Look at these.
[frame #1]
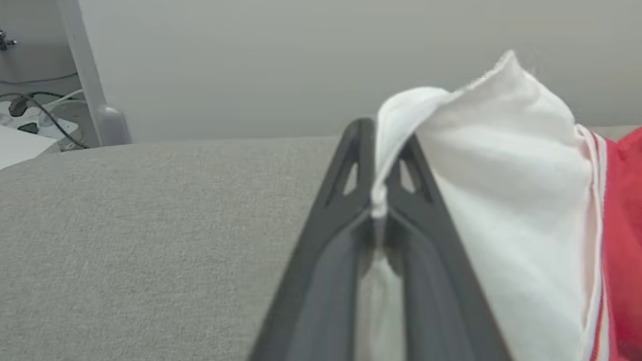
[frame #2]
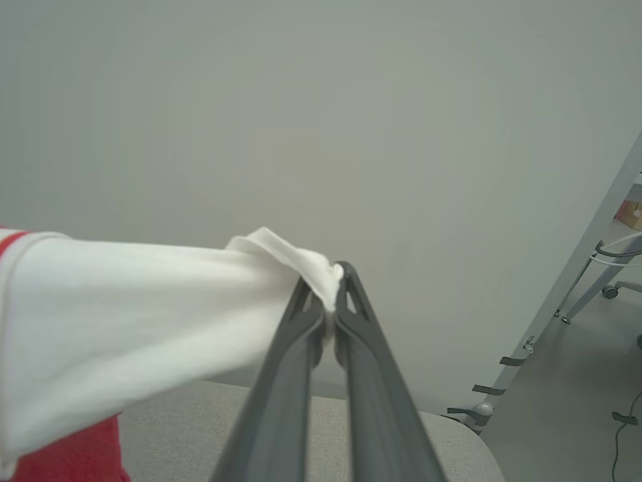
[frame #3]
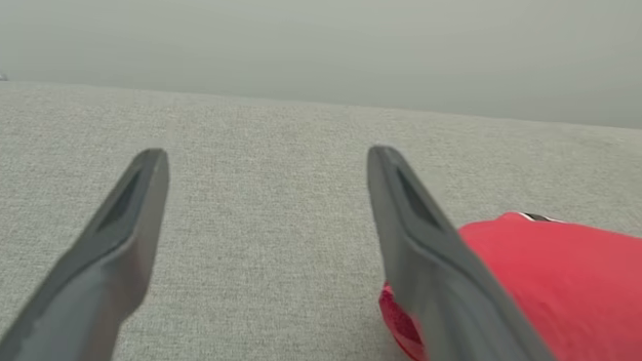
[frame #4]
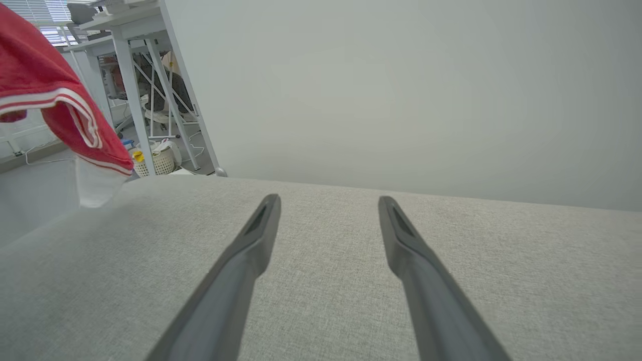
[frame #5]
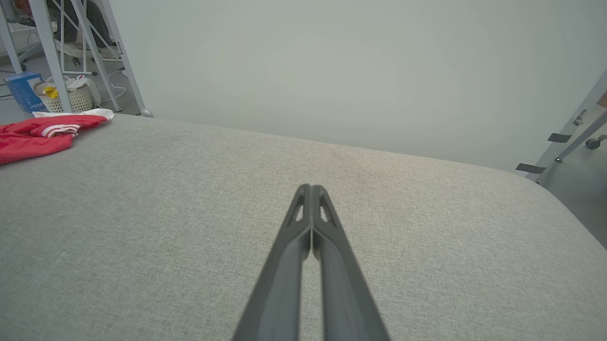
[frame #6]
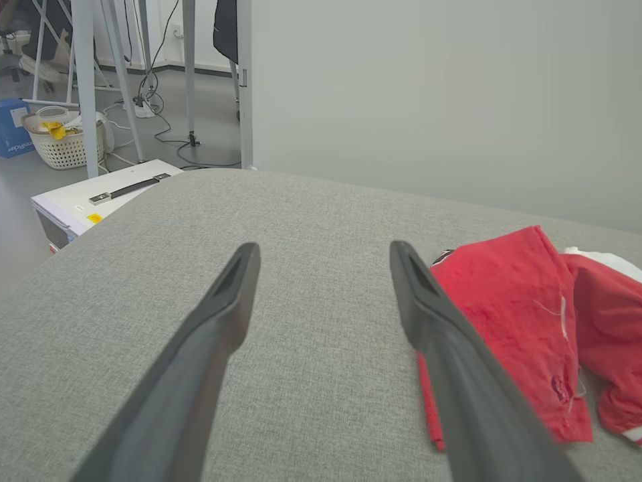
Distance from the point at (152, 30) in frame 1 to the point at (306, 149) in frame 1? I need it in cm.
30.5
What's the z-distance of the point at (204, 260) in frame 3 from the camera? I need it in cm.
26.2
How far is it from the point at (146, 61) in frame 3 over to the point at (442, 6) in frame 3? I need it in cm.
37.8
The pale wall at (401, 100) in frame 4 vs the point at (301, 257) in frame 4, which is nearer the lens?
point at (301, 257) in frame 4
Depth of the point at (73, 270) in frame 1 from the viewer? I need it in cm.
37.5
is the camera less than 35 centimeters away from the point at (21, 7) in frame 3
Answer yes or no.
No.
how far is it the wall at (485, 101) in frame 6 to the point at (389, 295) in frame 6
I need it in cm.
45.7
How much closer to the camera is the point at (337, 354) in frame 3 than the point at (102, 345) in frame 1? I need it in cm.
9.6
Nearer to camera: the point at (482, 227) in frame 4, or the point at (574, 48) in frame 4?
point at (482, 227) in frame 4
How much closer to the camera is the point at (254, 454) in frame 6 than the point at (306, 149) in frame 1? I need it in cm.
31.0
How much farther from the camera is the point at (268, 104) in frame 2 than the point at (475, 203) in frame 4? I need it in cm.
14.1
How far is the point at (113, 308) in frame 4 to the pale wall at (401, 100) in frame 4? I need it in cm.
51.1
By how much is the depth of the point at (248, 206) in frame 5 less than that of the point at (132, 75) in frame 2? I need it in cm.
18.6
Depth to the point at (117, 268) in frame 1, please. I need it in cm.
37.5
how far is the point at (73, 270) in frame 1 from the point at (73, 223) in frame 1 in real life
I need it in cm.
5.0
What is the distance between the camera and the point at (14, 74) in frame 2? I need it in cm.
48.8
